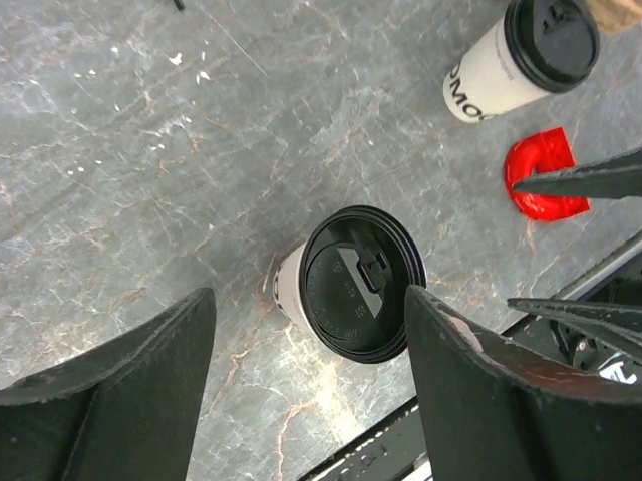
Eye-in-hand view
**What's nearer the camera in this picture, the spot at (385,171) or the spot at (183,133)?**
The spot at (183,133).

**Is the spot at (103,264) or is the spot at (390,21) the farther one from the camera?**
The spot at (390,21).

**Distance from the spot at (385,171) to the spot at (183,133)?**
185 millimeters.

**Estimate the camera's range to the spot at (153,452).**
89 millimeters.

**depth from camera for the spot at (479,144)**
457 millimeters.

